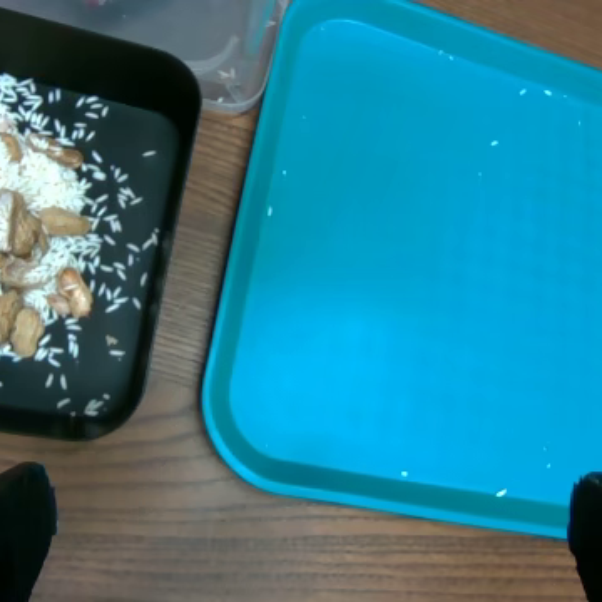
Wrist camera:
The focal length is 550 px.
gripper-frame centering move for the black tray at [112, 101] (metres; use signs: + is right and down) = [-0.109, -0.041]
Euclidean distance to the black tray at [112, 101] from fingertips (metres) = 0.266
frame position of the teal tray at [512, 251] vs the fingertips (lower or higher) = higher
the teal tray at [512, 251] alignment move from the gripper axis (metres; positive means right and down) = [0.124, 0.048]
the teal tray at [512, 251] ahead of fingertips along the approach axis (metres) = 0.247
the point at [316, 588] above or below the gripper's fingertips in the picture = below
